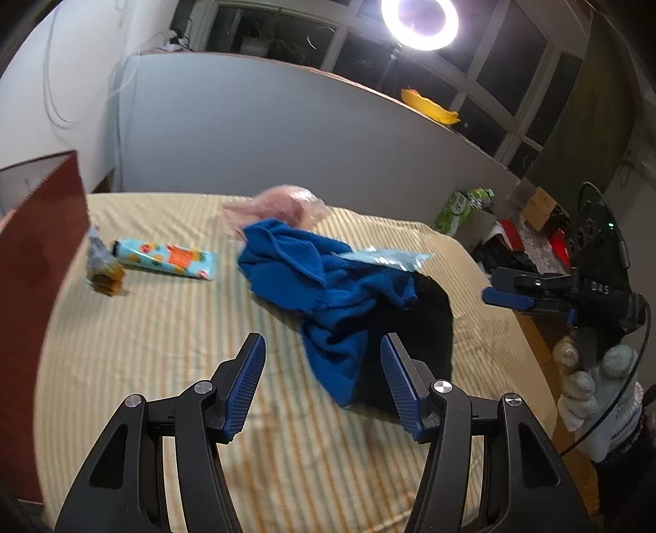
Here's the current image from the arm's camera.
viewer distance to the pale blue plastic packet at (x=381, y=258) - 25.2 centimeters
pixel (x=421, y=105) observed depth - 67.3 centimeters
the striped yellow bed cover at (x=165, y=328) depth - 16.8 centimeters
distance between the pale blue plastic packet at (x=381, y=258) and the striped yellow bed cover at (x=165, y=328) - 21.0 centimeters
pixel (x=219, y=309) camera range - 19.9 centimeters
